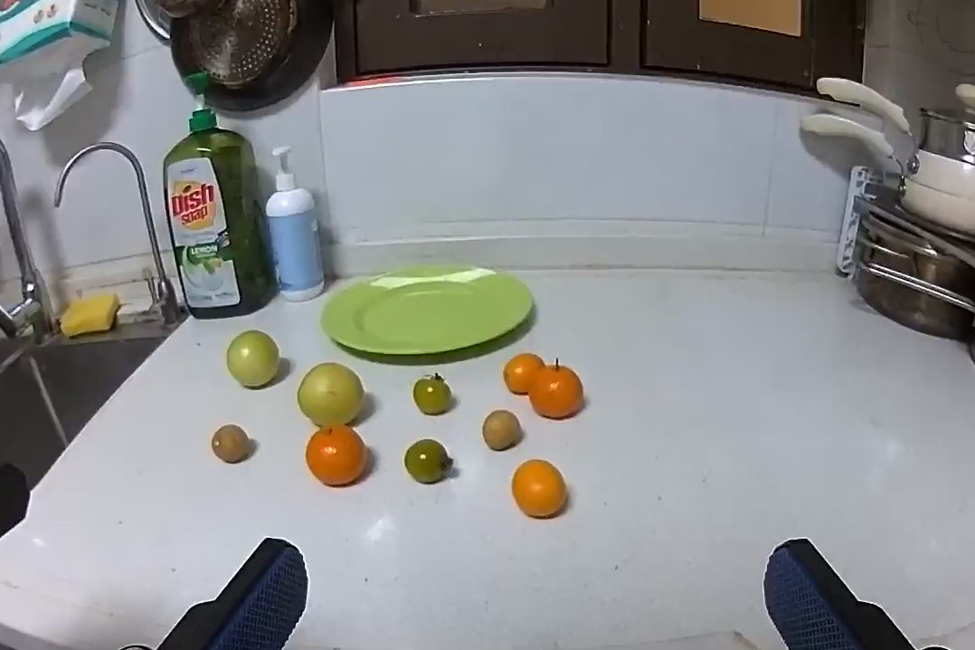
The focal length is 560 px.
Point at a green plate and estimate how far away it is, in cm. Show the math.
Position in the image: (410, 310)
Opposite edges: (322, 315), (532, 305)
Size in the image = √((532 − 322)² + (315 − 305)²) = 210 px
Physical size ≈ 22.2 cm
Depth = focal length × physical size / size in the image = 560 × 22.2 / 210 = 59.2 cm
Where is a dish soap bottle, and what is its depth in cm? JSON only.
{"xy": [213, 212], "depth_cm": 53.4}
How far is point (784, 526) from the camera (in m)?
0.321
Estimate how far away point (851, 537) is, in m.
0.308
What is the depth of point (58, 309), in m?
0.656
